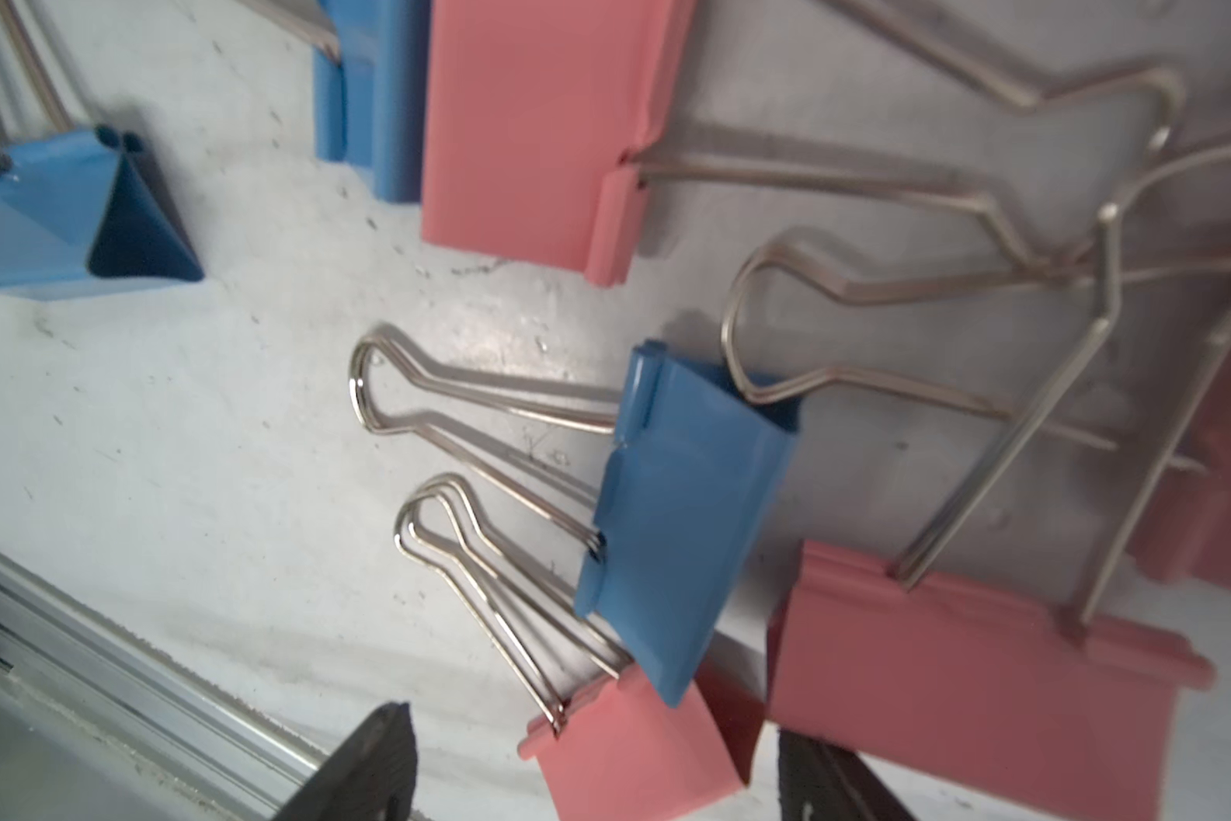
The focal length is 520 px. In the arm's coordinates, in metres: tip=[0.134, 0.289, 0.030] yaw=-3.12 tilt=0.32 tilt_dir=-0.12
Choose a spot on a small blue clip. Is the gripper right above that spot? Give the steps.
Small blue clip: pixel (683, 516)
Where the gripper would land: (615, 687)
Gap right in the image ≈ 0.012 m
Gap up in the image ≈ 0.045 m
Image right, in the arm's axes = (cos(yaw), sin(yaw)) = (cos(-3.12), sin(-3.12)) = (-1.000, -0.022)
Image up, in the arm's axes = (-sin(yaw), cos(yaw)) = (0.022, -1.000)
Move = gap right × image right + gap up × image up = 0.012 × (-1.000, -0.022) + 0.045 × (0.022, -1.000) = (-0.011, -0.045) m
Goal = tip + move = (0.134, 0.289) + (-0.011, -0.045) = (0.123, 0.244) m
Distance to move = √((-0.011)² + (-0.045)²) = 0.046 m
Lined up (within 0.02 m)? 0.046 ≥ 0.02, so no
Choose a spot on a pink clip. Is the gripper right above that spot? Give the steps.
Pink clip: pixel (643, 775)
Where the gripper would land: (615, 687)
Gap right in the image ≈ 0.008 m
Gap up in the image ≈ -0.014 m
Image right, in the arm's axes = (cos(yaw), sin(yaw)) = (cos(-3.12), sin(-3.12)) = (-1.000, -0.022)
Image up, in the arm's axes = (-sin(yaw), cos(yaw)) = (0.022, -1.000)
Move = gap right × image right + gap up × image up = 0.008 × (-1.000, -0.022) + (-0.014) × (0.022, -1.000) = (-0.008, 0.014) m
Goal = tip + move = (0.134, 0.289) + (-0.008, 0.014) = (0.126, 0.303) m
Distance to move = √((-0.008)² + 0.014²) = 0.016 m
Lined up (within 0.02 m)? 0.016 < 0.02, so yes
